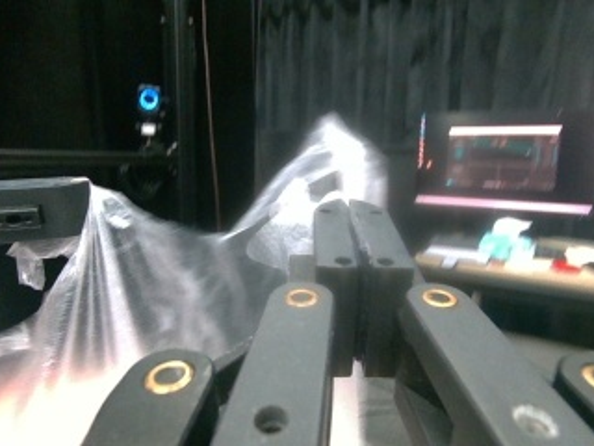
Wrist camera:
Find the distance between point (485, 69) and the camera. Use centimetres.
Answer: 172 cm
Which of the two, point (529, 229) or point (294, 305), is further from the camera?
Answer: point (529, 229)
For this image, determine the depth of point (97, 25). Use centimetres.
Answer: 128 cm
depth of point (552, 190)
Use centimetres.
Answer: 133 cm
